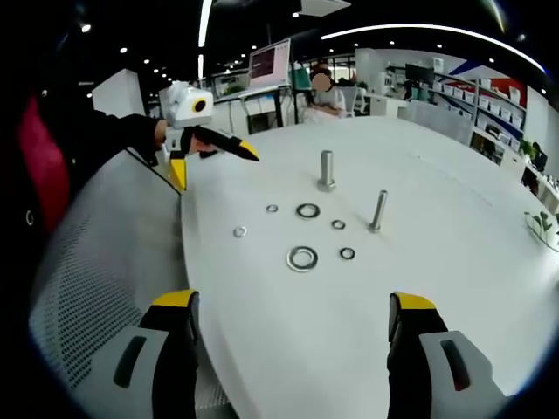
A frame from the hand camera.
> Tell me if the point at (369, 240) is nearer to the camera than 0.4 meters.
Yes
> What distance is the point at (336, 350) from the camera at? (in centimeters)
12.3 centimeters
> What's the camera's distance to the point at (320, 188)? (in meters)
0.314 meters
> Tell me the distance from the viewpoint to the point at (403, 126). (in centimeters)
70.7 centimeters
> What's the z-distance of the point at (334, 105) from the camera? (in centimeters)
177.1 centimeters
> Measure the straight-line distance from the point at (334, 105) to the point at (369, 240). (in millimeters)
2040 millimeters
